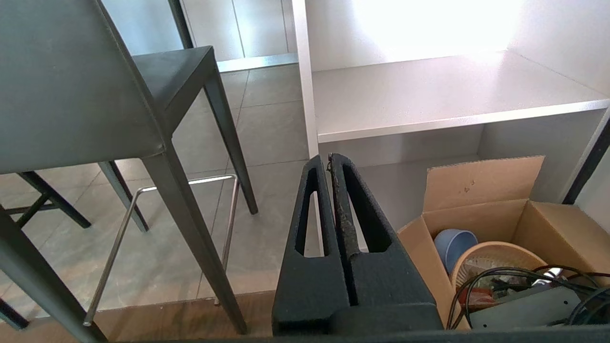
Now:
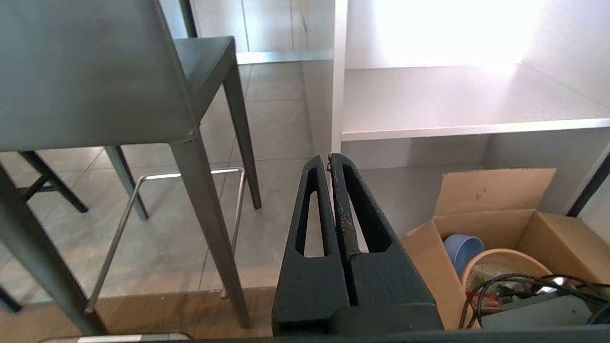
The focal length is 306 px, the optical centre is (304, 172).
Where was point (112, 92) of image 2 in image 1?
[78, 112]
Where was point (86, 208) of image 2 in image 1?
[88, 223]
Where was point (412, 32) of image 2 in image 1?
[392, 27]
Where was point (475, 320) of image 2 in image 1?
[463, 316]
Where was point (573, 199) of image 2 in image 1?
[568, 186]
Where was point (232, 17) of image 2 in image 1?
[225, 25]
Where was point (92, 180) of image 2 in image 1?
[95, 195]
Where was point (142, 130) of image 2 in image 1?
[112, 147]
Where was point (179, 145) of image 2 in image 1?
[150, 159]
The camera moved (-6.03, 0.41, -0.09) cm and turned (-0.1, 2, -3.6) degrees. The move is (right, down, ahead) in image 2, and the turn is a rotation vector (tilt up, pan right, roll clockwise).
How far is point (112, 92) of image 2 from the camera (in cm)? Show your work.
In image 1: (78, 112)
Lens distortion: small
Without the rotation = (78, 112) rotated by (0.1, -2, 3.6) degrees = (65, 95)
Shift in x = 65 - 112 = -47 px
Pixels from centre = 65 - 304 = -239 px
Depth = (focal length * move right - pixels from centre * move ahead) / shift = (306 * (-6.03) - (-239) * (-0.09)) / (-47) = (-1845.18 - 21.51) / (-47) = -1866.69 / (-47) = 39.7 cm
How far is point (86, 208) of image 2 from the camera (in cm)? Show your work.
In image 1: (88, 223)
Lens distortion: small
Without the rotation = (88, 223) rotated by (0.1, -2, 3.6) degrees = (69, 209)
Shift in x = 69 - 86 = -17 px
Pixels from centre = 69 - 304 = -235 px
Depth = (focal length * move right - pixels from centre * move ahead) / shift = (306 * (-6.03) - (-235) * (-0.09)) / (-17) = (-1845.18 - 21.15) / (-17) = -1866.33 / (-17) = 109.8 cm
